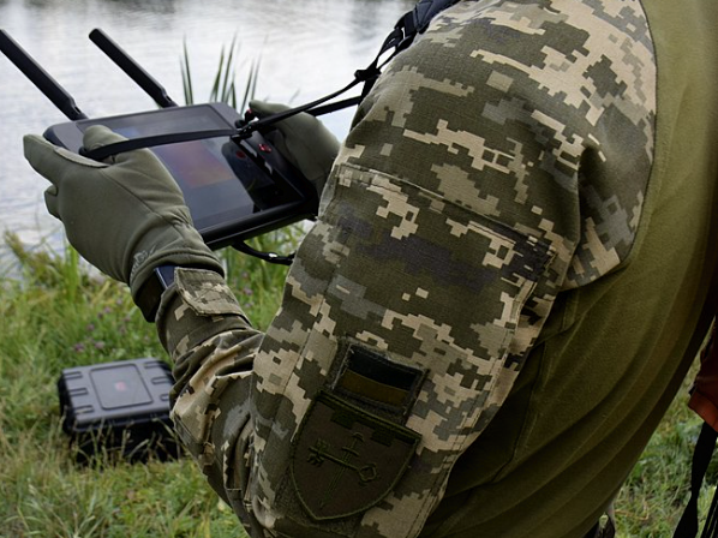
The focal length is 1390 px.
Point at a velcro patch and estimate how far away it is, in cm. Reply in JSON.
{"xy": [346, 458], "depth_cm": 86.0}
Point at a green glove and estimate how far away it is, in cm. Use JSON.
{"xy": [118, 209], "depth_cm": 108.1}
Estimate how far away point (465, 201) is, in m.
0.812
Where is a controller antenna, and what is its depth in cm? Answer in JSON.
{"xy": [37, 75], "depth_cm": 119.5}
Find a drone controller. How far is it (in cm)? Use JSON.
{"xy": [190, 151], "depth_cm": 117.1}
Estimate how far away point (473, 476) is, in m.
0.891
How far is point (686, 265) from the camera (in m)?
0.860
